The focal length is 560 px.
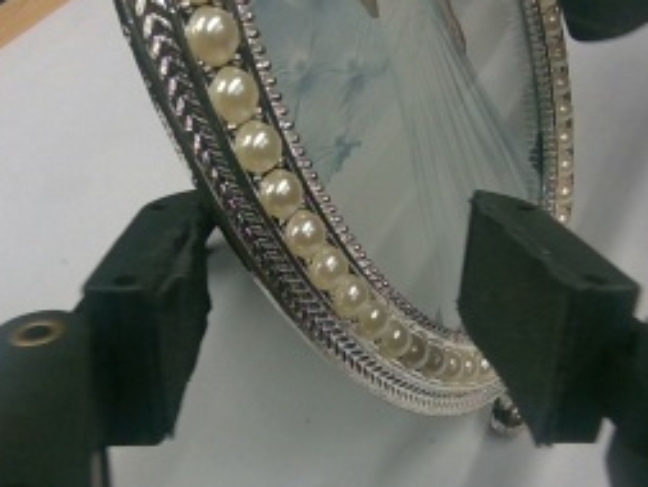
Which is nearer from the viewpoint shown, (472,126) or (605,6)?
(472,126)

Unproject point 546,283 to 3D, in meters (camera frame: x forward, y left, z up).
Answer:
(0.080, -0.032, -0.006)

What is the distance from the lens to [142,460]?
0.16 metres

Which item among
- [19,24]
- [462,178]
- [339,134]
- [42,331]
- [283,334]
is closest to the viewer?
[42,331]

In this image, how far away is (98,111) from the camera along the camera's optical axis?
28.7 cm

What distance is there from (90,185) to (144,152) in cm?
2.9

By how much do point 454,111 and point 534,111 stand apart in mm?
49

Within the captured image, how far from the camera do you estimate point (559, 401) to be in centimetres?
7.7

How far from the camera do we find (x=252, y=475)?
15.4 cm

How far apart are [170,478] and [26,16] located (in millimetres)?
369

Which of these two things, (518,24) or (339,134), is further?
(518,24)

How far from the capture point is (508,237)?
0.09m

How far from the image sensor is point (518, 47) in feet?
0.50

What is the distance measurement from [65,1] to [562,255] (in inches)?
16.59

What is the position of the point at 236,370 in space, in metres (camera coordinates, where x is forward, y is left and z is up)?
(0.176, 0.028, -0.041)

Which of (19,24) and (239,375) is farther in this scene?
(19,24)

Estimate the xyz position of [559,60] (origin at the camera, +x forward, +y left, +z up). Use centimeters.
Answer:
(15.9, -6.6, 5.1)

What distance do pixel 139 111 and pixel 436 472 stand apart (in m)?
0.22

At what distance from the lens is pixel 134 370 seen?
0.07 metres

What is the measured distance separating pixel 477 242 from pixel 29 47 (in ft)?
1.15

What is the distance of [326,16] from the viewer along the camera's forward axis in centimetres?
9.9

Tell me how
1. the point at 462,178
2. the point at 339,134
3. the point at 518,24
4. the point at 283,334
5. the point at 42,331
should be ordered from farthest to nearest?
the point at 283,334, the point at 518,24, the point at 462,178, the point at 339,134, the point at 42,331

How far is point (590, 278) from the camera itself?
0.08 metres
